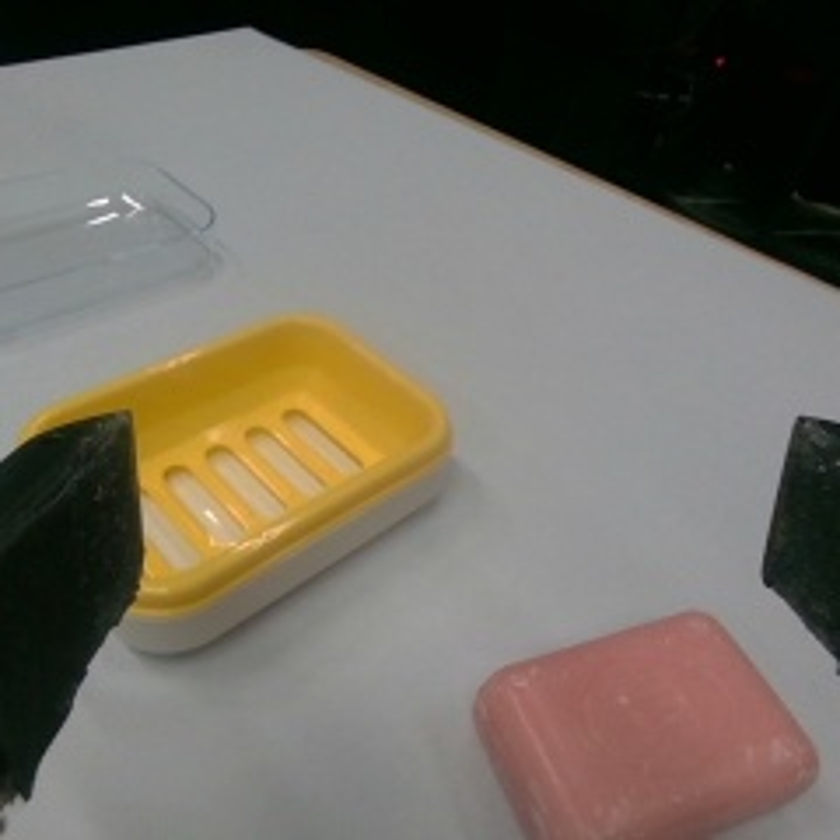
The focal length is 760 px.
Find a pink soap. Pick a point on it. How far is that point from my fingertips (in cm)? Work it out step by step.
Where the fingertips would meet: pixel (437, 463), depth: about 11.2 cm
Pink soap: pixel (649, 743), depth: about 19.1 cm
Forward = object depth - fingertip depth = 19.1 - 11.2 = 7.9 cm
Right of the fingertips: about 6.0 cm
Down from the fingertips: about 7.6 cm
Straight-line distance = sqrt(forward^2 + right^2 + down^2) = sqrt(7.9^2 + 6.0^2 + 7.6^2) = 12.5 cm
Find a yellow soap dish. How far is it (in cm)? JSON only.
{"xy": [292, 435], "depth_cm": 28.8}
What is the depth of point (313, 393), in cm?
30.5
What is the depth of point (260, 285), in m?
0.383
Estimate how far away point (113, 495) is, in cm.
8.2
